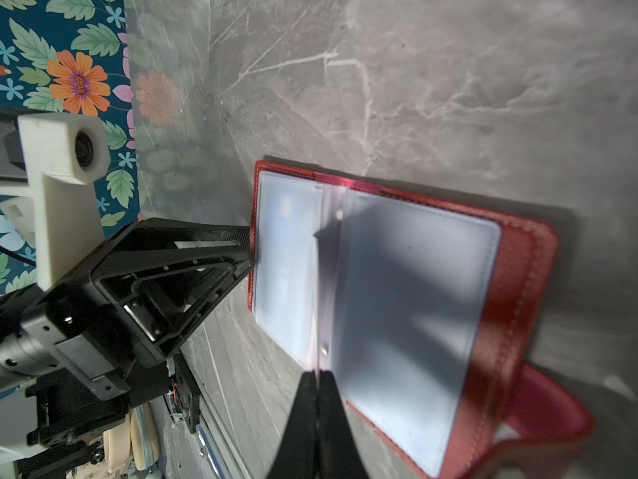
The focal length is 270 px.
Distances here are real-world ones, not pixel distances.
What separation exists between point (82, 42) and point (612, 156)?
743mm

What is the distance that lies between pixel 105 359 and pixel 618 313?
215 mm

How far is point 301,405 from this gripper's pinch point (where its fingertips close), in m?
0.020

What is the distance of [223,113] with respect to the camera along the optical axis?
0.217m

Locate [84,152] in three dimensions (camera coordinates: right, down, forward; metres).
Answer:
(-0.128, -0.045, 0.143)

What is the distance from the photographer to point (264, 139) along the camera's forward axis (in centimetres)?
17.7

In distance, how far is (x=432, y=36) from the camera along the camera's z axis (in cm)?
9.2

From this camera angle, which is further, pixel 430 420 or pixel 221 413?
pixel 221 413

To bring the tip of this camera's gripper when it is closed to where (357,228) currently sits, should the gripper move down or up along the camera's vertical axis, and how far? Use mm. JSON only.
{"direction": "up", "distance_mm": 52}

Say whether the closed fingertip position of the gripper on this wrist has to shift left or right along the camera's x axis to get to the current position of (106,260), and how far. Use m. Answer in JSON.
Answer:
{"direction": "left", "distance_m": 0.115}

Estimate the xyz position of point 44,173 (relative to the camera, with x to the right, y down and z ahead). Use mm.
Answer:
(-136, -30, 130)

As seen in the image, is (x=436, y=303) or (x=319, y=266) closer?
(x=436, y=303)

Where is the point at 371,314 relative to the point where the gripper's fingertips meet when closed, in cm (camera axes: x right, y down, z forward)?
(2.5, -1.7, 2.4)

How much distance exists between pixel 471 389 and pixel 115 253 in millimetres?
183

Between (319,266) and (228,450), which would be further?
(228,450)

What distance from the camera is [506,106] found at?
0.080 meters

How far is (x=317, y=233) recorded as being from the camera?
143 millimetres

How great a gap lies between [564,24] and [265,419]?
0.271m

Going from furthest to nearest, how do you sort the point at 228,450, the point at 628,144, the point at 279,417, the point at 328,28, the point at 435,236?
1. the point at 228,450
2. the point at 279,417
3. the point at 328,28
4. the point at 435,236
5. the point at 628,144

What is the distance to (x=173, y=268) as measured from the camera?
0.163 meters

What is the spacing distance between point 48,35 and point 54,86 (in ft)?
0.254

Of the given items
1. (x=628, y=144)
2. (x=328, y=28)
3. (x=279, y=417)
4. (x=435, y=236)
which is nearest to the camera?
(x=628, y=144)

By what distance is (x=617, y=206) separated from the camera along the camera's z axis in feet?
0.217

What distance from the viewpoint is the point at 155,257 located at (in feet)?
0.517

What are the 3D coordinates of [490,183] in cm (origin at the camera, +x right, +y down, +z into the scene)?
(5.4, -1.7, 8.5)

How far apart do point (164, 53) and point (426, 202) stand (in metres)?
0.375

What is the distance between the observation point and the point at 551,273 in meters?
0.077
